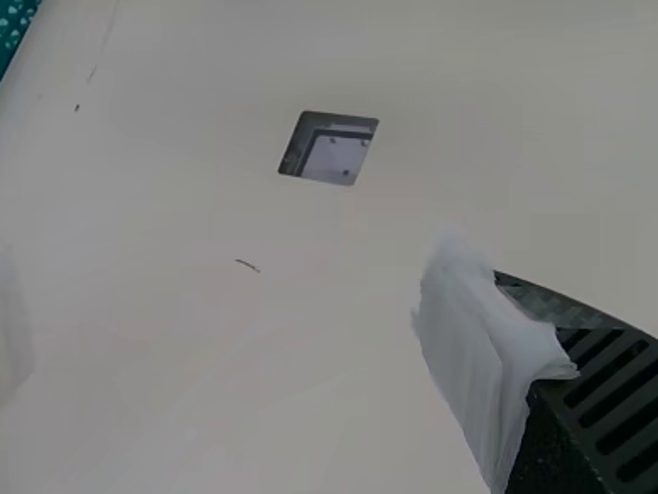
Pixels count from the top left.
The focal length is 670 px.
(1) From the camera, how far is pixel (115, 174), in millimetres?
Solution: It's 528 mm away.
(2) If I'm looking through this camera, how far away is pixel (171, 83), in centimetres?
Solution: Approximately 54.1 cm.
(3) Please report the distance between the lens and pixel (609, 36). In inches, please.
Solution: About 16.2 in from the camera.
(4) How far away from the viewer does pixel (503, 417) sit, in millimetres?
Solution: 92 mm from the camera.
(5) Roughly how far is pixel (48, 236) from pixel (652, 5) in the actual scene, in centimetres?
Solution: approx 45.6 cm
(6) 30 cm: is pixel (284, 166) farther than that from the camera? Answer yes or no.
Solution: yes
